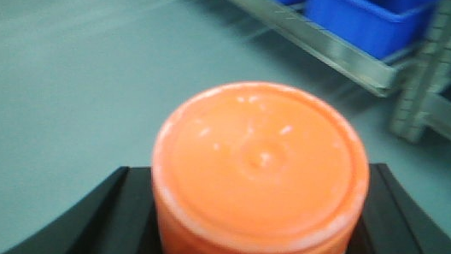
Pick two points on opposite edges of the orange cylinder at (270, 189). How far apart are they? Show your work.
Physical span ~ 4.9 cm
Endpoints: (152, 189), (368, 189)
Apparent span = 368 - 152 = 216 px
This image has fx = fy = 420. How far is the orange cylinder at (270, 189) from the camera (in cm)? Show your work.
Distance = focal length * physical span / apparent span = 420 * 4.9 / 216 = 9.5 cm
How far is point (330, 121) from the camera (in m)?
0.112
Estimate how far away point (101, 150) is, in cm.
145.2
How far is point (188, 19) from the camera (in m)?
2.070
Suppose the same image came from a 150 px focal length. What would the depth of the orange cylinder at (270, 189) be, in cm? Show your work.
Distance = focal length * physical span / apparent span = 150 * 4.9 / 216 = 3.4 cm
